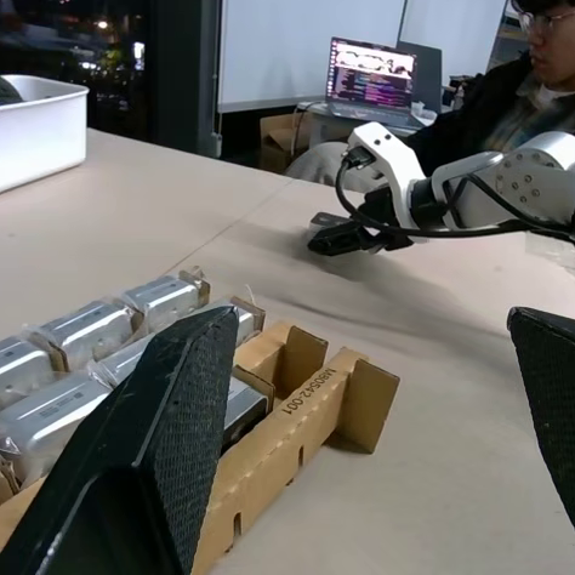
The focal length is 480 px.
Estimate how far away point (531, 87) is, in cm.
88.8
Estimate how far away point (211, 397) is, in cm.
8.7
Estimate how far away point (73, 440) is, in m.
0.062
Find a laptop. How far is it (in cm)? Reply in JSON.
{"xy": [371, 77], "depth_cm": 149.8}
